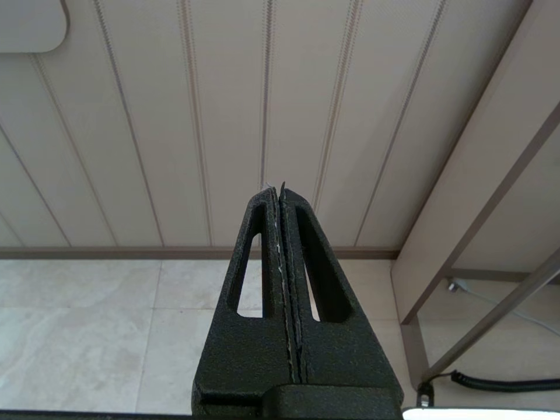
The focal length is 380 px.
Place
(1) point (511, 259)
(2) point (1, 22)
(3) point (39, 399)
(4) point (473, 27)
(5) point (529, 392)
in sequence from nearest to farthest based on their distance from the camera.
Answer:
(2) point (1, 22) < (4) point (473, 27) < (3) point (39, 399) < (5) point (529, 392) < (1) point (511, 259)

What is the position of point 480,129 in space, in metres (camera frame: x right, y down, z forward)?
(0.319, -0.129, 0.642)

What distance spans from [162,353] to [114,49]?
61.3 centimetres

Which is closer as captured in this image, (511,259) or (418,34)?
(418,34)

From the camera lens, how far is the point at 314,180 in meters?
0.809

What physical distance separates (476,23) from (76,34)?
585 millimetres

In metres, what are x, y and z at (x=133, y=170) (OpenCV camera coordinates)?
(-0.295, -0.080, 0.750)

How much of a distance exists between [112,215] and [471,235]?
723 mm

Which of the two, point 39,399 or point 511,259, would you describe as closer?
point 39,399

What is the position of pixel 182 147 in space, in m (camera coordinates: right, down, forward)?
(-0.186, -0.119, 0.716)

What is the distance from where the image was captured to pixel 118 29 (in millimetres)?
542

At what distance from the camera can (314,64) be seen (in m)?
0.612

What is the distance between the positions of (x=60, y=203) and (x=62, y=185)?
60 mm

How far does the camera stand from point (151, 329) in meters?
0.845

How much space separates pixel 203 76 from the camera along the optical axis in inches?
24.08

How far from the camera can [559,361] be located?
0.895 m

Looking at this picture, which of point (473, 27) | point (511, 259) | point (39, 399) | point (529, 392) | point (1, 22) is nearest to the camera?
point (1, 22)

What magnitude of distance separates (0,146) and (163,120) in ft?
1.054

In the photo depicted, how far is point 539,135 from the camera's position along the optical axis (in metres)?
0.505

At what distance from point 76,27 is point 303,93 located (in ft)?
1.188

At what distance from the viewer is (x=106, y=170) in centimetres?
74.4

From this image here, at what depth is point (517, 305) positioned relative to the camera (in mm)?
580

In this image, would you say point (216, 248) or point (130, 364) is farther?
point (216, 248)
